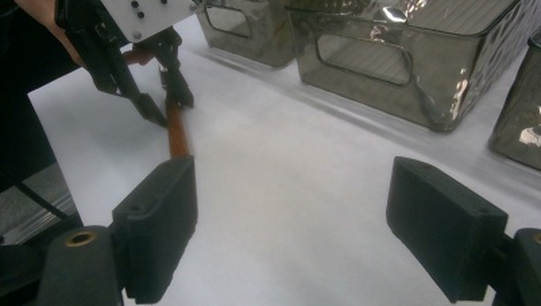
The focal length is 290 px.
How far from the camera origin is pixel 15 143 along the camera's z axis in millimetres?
1097

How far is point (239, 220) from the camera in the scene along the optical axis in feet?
0.67

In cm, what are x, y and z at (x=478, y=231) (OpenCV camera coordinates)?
(4.7, 1.8, 6.6)

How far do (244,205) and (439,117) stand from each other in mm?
152

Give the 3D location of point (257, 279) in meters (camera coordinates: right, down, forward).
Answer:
(-0.008, 0.076, 0.174)

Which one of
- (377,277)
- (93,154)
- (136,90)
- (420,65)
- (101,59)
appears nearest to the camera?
(377,277)

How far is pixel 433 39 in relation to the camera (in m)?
0.17

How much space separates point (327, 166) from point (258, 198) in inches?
2.23

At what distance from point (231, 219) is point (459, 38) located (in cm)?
18.0

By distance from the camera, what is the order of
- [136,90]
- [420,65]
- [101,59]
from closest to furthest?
[420,65], [101,59], [136,90]

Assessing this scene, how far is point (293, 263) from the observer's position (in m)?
0.18

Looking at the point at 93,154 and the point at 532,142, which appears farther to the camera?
the point at 93,154

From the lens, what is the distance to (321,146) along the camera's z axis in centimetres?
23.7

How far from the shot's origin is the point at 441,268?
77mm

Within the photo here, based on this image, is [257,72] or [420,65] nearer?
[420,65]

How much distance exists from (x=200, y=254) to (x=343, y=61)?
0.759ft

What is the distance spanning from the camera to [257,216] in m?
0.20

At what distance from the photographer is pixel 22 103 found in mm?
1034

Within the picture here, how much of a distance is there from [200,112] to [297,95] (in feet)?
0.34

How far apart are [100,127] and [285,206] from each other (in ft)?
0.81

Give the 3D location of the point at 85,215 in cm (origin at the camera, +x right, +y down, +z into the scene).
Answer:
(-15.4, 5.2, 24.0)

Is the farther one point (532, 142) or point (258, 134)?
point (258, 134)

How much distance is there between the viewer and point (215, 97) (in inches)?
12.53
